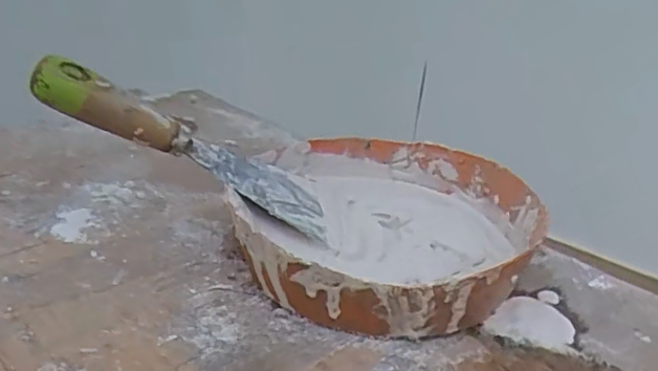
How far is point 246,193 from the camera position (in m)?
0.37

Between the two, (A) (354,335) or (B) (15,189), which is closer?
(A) (354,335)

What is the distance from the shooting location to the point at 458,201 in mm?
440

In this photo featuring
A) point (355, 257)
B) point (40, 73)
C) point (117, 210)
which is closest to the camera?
point (40, 73)

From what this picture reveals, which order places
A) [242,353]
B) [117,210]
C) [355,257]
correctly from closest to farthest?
[242,353], [355,257], [117,210]

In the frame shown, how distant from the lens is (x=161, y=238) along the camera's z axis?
396 mm

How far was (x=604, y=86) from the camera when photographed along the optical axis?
1.468 ft

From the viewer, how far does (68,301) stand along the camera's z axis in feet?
1.06

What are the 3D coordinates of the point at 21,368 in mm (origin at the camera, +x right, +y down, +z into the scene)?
(-137, 82, 280)

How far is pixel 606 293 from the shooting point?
15.12 inches

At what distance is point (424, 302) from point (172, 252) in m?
0.16

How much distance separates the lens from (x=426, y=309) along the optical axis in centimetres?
31.2

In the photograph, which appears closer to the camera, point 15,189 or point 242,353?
point 242,353

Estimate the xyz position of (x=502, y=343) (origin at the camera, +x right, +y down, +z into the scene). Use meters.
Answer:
(0.092, 0.084, 0.334)

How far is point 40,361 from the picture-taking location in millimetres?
286

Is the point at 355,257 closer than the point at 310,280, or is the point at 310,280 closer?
the point at 310,280

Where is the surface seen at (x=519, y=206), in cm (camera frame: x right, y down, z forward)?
(12.0, 1.4, 39.5)

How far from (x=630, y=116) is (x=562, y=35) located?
13.2 centimetres

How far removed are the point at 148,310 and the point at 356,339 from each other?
109mm

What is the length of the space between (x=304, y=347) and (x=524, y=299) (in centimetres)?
13.9

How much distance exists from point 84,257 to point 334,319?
15.2 cm

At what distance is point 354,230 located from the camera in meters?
0.40

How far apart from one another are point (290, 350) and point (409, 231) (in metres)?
0.14
